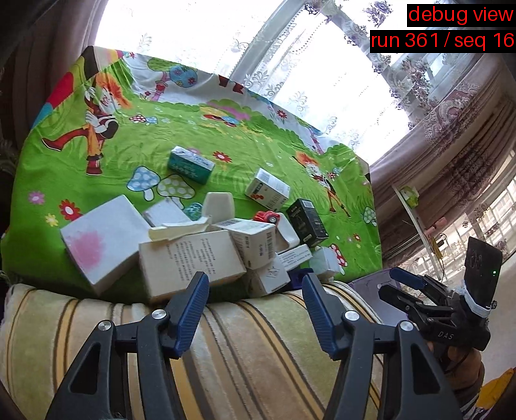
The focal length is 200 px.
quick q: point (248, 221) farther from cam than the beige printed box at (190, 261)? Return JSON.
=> {"answer": true}
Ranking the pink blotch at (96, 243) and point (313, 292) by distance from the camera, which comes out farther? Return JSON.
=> {"answer": "pink blotch at (96, 243)"}
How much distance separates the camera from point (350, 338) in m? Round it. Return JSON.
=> {"answer_m": 0.06}
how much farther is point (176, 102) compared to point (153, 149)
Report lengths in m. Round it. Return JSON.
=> {"answer_m": 0.13}
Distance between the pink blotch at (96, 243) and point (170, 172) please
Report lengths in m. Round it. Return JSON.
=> {"answer_m": 0.17}
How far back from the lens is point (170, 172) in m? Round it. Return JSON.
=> {"answer_m": 0.28}
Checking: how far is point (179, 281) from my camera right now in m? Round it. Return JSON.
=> {"answer_m": 0.15}
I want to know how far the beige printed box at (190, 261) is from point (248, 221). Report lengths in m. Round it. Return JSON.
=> {"answer_m": 0.09}
